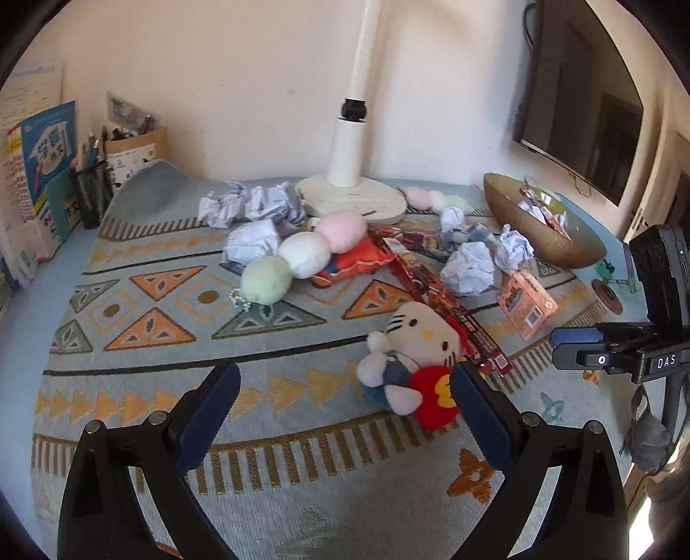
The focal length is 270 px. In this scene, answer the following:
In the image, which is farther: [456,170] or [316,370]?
[456,170]

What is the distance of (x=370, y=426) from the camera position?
0.472ft

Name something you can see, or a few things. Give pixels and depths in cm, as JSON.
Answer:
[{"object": "orange box", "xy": [526, 302], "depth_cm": 20.6}, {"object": "white cat plush", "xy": [410, 345], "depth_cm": 15.4}, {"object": "brown bowl", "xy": [561, 250], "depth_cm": 27.0}, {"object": "patterned mat", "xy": [151, 345], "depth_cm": 15.8}]

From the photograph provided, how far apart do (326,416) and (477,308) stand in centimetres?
17.9

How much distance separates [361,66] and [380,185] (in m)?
0.19

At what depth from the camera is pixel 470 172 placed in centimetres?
50.3

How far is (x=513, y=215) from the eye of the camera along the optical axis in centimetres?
30.7

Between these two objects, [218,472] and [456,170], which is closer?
[218,472]

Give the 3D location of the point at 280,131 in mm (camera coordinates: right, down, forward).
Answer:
(-96, -243, 352)

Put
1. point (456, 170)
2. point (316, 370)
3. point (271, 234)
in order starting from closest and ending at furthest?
point (316, 370)
point (271, 234)
point (456, 170)

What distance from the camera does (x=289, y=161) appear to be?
39.0 cm

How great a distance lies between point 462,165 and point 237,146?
0.44 m

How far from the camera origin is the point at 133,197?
24.5cm

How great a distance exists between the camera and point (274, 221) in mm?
249

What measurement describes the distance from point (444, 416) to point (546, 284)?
0.29 metres

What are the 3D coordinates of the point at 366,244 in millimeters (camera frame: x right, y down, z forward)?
(23, -42, 249)

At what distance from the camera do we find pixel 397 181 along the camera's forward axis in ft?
1.51

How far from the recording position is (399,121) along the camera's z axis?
0.39 meters
